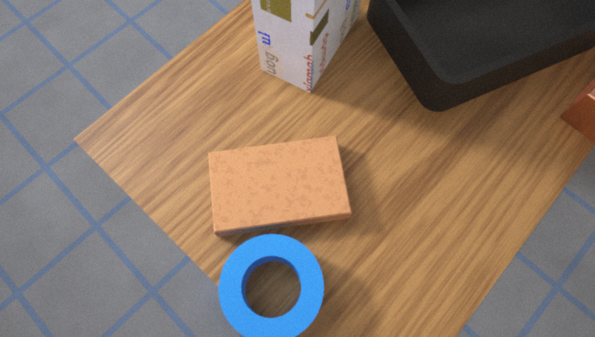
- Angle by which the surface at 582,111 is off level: 90 deg
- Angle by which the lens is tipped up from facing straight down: 21 deg
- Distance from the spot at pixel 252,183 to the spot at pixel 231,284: 6.0 centimeters
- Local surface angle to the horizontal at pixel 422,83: 90 deg
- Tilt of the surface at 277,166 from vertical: 90 deg
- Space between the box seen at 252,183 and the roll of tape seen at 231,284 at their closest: 0.7 centimeters
